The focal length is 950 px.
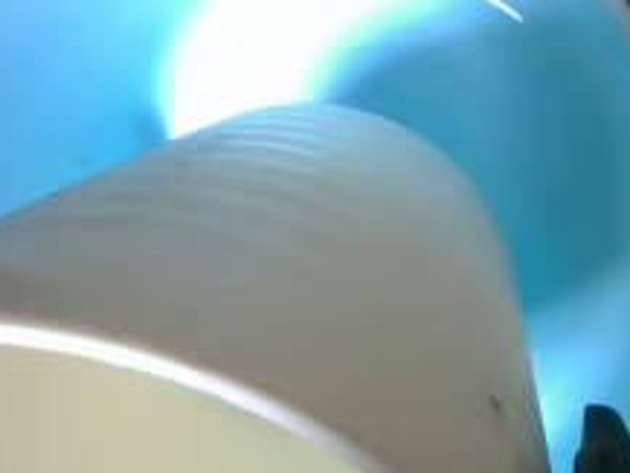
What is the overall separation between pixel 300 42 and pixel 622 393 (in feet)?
0.271

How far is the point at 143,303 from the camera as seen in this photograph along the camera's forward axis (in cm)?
8.0

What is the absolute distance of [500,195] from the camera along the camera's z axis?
0.161 metres

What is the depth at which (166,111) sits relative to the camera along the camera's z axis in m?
0.179

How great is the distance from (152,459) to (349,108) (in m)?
0.066

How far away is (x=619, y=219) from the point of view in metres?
0.153

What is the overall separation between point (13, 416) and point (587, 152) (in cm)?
9.2

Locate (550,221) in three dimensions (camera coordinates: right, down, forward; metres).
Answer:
(0.040, -0.002, 0.158)

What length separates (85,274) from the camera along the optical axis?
84 mm

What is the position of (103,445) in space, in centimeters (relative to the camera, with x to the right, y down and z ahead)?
(-2.6, 2.7, 13.6)

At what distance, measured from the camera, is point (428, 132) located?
0.165 metres

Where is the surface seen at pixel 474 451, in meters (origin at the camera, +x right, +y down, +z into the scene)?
(0.014, 0.018, 0.082)

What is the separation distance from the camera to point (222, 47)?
0.569 feet

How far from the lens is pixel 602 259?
6.13 inches

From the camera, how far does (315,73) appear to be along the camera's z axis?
0.170 meters
